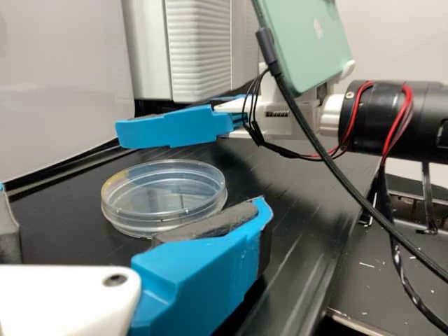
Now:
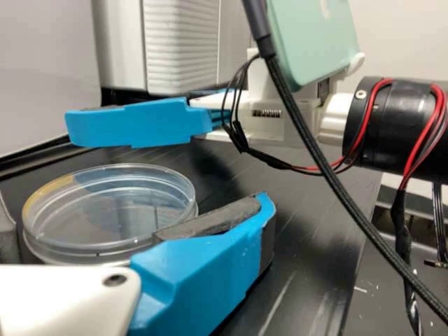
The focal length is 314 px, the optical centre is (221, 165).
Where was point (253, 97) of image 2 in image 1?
[265, 101]
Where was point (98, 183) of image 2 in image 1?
[148, 176]
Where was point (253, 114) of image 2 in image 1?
[266, 115]
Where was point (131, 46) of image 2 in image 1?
[158, 63]
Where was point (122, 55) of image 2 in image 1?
[151, 71]
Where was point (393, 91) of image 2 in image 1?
[374, 91]
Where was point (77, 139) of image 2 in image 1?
[125, 143]
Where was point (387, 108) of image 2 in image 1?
[369, 105]
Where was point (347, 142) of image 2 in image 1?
[341, 133]
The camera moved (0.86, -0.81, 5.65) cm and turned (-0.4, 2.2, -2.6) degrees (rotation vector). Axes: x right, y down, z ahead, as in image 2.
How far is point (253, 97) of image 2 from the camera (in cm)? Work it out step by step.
In image 1: (265, 101)
Lens distortion: small
Without the rotation = (265, 101) rotated by (0.4, -2.2, 2.6) degrees = (256, 101)
Shift in y = 101 - 97 = 4 px, too small to triangulate
Depth ≈ 21.6 cm
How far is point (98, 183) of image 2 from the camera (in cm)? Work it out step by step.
In image 1: (148, 176)
Lens distortion: small
Without the rotation = (148, 176) rotated by (0.4, -2.2, 2.6) degrees = (135, 170)
Shift in x = 135 - 98 = 37 px
Pixels from centre = 135 - 221 = -86 px
Depth = (focal length * move right - pixels from centre * move ahead) / shift = (314 * 0.86 - (-86) * 5.65) / 37 = (270.04 - (-485.9)) / 37 = 755.94 / 37 = 20.4 cm
